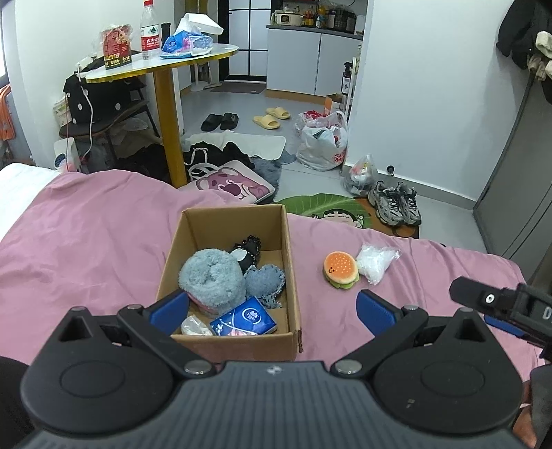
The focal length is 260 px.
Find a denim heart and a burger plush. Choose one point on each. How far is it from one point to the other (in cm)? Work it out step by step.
Denim heart: at (266, 283), depth ≈ 33.5 cm
Burger plush: at (340, 269), depth ≈ 36.5 cm
Gap in the image plane ≈ 10.9 cm
Depth gap = 36.5 - 33.5 = 3.0 cm
Distance = √(gap in the image plane² + depth gap²) = √(10.9² + 3.0²) = 11.3 cm
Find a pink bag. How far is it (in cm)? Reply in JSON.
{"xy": [235, 183], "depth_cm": 110.8}
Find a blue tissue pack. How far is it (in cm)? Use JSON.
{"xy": [243, 318], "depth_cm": 29.9}
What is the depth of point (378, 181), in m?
1.17
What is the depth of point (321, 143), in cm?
123.9
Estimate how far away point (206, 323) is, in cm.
31.7
